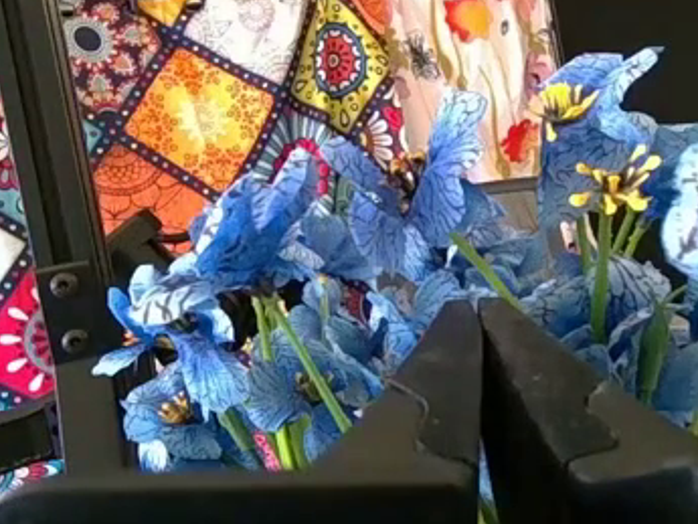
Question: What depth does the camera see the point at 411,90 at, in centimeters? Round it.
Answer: I'd estimate 197 centimeters.

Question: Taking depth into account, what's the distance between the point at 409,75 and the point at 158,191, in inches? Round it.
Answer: About 32 inches, straight-line.

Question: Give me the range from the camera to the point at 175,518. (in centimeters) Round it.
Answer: Its depth is about 4 centimeters.

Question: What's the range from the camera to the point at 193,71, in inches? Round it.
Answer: Approximately 72 inches.

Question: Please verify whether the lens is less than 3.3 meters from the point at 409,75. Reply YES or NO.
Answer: YES

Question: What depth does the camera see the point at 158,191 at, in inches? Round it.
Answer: Its depth is about 71 inches.

